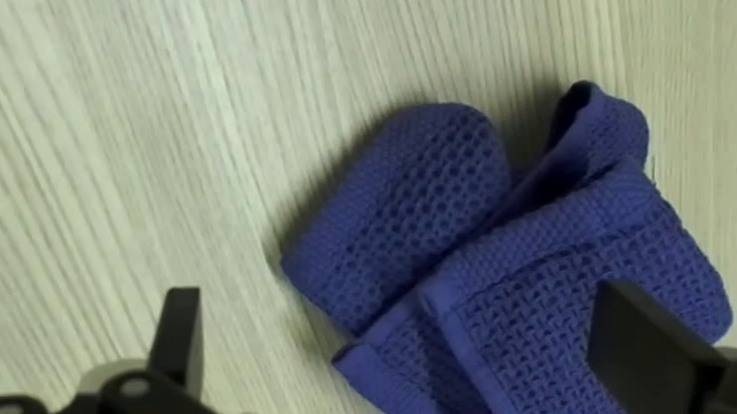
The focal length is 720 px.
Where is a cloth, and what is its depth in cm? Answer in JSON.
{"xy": [459, 300], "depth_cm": 25.0}
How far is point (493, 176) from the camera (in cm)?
24.7
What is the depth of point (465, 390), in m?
0.276
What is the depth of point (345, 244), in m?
0.254
